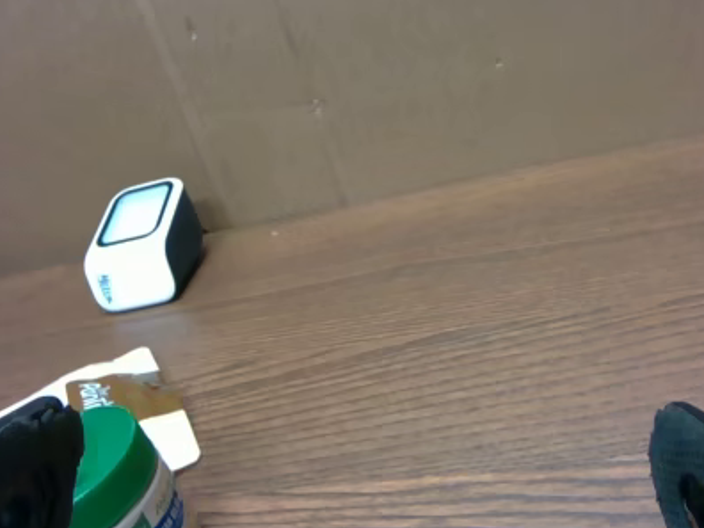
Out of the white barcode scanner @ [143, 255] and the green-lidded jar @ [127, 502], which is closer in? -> Pretty sure it's the green-lidded jar.
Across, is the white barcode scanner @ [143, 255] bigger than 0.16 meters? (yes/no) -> no
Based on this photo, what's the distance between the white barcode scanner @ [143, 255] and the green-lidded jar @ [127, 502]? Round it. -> They're about 0.33 meters apart.
